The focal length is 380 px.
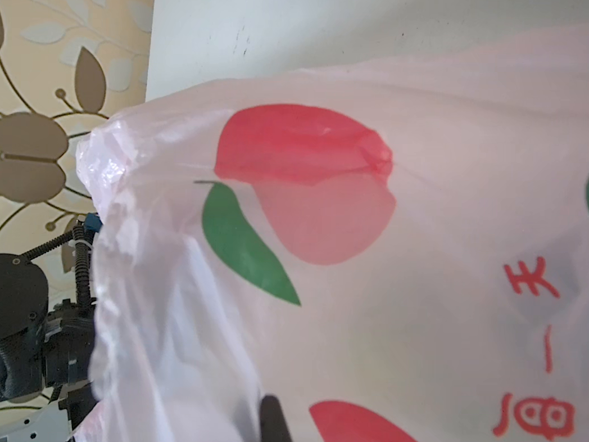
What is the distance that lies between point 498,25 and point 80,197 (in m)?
0.75

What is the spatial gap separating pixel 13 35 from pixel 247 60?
0.48 metres

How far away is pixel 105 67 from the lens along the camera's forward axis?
714 mm

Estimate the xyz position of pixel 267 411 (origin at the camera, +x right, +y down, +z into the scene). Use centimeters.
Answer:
(-0.6, 4.0, 8.6)

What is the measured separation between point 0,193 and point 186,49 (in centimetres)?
43.3

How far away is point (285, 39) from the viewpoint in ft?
1.27

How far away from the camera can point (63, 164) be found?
0.70 m

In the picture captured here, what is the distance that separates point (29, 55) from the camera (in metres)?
0.62

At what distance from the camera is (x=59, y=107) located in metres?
0.67

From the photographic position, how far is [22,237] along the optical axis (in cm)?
67.1

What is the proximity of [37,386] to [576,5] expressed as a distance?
0.43m

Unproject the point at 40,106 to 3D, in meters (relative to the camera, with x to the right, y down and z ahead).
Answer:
(-0.476, -0.201, 0.649)

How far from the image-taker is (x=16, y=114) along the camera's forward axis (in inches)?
24.60

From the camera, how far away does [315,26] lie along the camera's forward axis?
1.178 feet

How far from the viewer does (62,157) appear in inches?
27.33

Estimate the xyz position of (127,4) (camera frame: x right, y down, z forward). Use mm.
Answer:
(-340, -412, 719)

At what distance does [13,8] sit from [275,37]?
1.737ft
